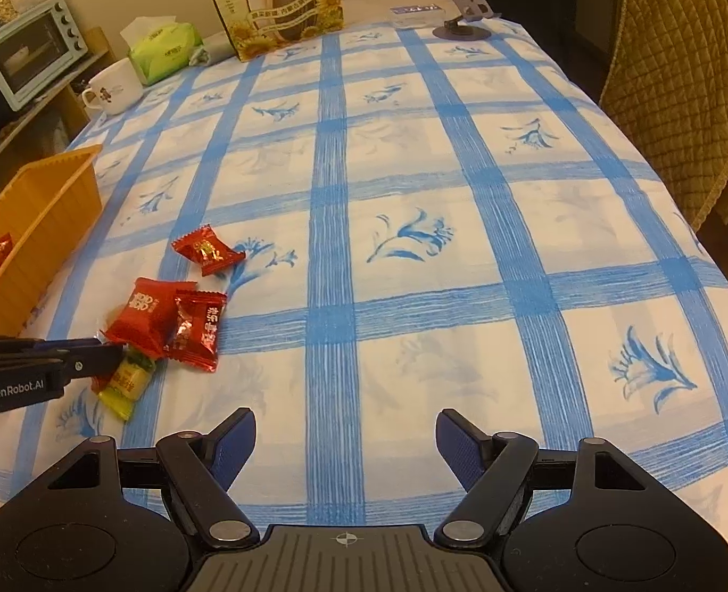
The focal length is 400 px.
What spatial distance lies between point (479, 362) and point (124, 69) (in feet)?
2.263

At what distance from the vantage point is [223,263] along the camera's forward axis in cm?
25.2

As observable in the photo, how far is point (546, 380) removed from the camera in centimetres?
18.4

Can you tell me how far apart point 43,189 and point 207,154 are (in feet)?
0.817

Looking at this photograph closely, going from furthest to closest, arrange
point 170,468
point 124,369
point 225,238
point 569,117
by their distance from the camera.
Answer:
point 569,117
point 225,238
point 124,369
point 170,468

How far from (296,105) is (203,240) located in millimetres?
220

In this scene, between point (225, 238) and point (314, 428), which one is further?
point (225, 238)

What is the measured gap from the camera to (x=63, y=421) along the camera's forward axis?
0.209m

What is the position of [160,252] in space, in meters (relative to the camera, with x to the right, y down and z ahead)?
(-0.161, -0.036, 0.287)

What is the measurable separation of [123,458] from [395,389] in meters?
0.141

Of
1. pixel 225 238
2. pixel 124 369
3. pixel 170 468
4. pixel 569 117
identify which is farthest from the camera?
pixel 569 117

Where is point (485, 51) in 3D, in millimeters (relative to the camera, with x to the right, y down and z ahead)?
(160, -321, 432)

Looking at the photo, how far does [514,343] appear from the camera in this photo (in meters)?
0.199

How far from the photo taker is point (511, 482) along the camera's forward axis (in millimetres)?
69

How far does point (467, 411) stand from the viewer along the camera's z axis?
182mm

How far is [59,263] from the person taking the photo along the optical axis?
308 mm

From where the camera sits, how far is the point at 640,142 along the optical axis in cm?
66.7

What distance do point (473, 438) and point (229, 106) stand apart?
1.548 ft

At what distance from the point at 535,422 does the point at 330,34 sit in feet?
2.086

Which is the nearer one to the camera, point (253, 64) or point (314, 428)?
point (314, 428)

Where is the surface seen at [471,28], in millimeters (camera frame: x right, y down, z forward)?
(168, -412, 494)

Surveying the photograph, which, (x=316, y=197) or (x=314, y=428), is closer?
(x=314, y=428)

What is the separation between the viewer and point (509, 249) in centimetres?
23.6
